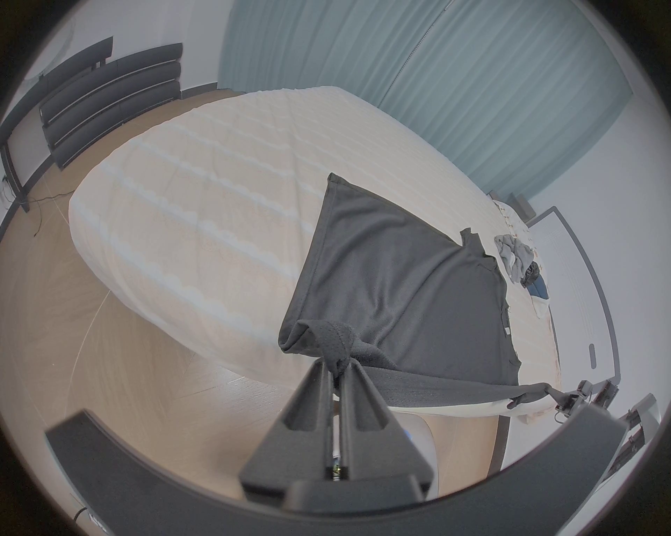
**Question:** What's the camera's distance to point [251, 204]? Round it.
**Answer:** 0.23 m

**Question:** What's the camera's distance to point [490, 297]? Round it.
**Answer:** 0.40 m

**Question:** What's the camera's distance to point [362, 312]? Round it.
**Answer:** 0.22 m

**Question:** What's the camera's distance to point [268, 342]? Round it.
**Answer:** 0.17 m

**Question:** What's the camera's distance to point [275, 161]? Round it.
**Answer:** 0.29 m

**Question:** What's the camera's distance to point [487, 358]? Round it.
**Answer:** 0.29 m

